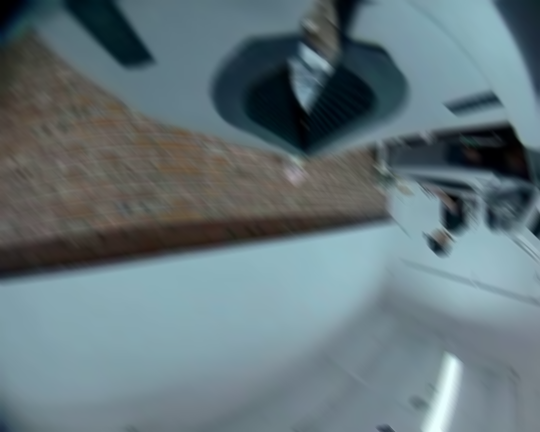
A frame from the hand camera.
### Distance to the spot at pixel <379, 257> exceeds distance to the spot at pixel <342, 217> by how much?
by 35 centimetres

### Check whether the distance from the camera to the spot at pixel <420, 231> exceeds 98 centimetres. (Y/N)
Y

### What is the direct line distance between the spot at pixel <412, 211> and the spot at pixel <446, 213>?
approx 88 centimetres

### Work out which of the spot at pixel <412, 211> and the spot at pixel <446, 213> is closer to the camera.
That's the spot at pixel <446, 213>.

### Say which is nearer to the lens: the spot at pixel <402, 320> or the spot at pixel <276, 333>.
The spot at pixel <276, 333> is closest.

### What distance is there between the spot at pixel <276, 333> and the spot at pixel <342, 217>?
Estimated: 122 centimetres.

